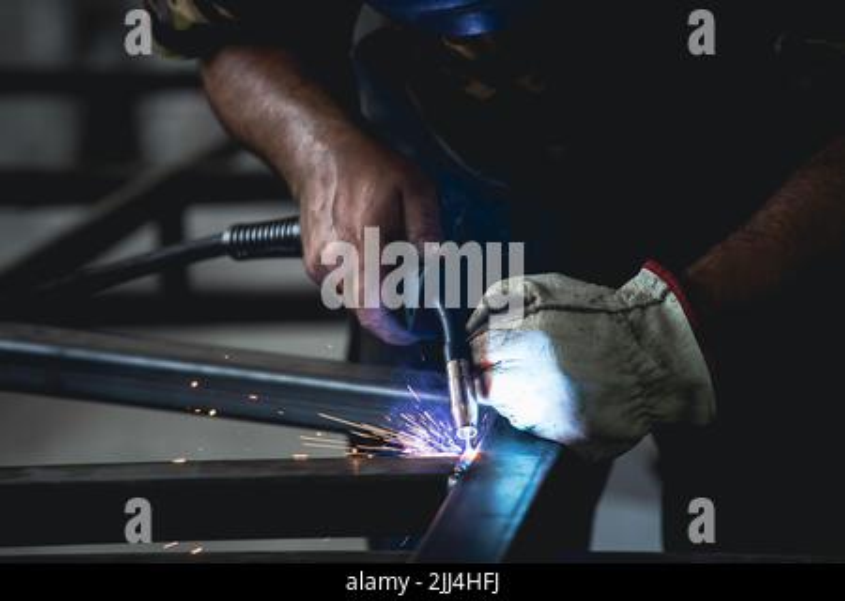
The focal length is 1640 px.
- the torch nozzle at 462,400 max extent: 0.060 metres
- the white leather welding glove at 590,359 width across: 0.117 metres
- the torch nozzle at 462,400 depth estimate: 1.172 metres
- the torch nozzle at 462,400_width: 0.017 metres
